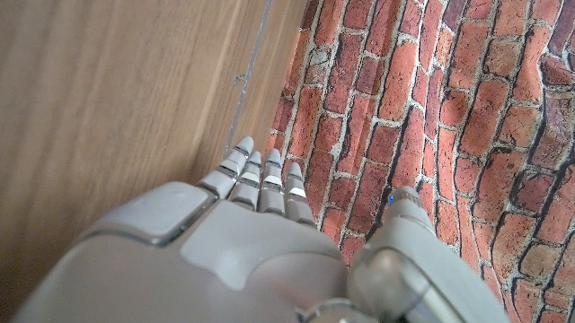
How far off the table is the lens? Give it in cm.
It's 10.3 centimeters up.
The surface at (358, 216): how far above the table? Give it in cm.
Its height is 28.1 centimeters.
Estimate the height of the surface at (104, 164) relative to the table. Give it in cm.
Its height is 0.0 centimeters.
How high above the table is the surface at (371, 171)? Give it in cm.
It's 27.5 centimeters up.
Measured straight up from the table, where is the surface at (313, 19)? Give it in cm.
It's 3.1 centimeters up.
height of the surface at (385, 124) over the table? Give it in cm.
It's 27.4 centimeters up.
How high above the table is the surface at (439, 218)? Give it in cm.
It's 46.0 centimeters up.
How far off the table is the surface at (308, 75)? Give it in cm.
Its height is 5.9 centimeters.
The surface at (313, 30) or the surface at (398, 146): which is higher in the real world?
It's the surface at (398, 146).
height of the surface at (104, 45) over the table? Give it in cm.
It's 0.0 centimeters up.
